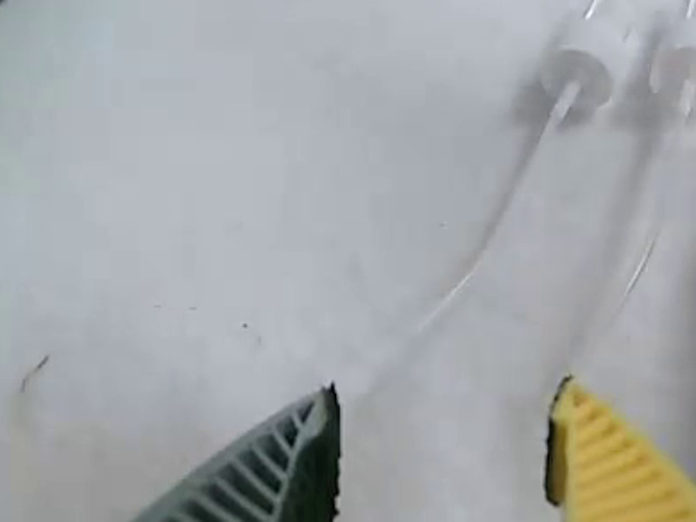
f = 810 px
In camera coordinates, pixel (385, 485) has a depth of 20.4 centimetres.
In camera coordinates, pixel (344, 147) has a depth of 27.4 centimetres.
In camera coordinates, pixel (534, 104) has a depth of 26.8 centimetres.
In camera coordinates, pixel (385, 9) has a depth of 31.2 centimetres.
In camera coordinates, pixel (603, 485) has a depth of 10.1 centimetres.
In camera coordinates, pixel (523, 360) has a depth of 21.6 centimetres.
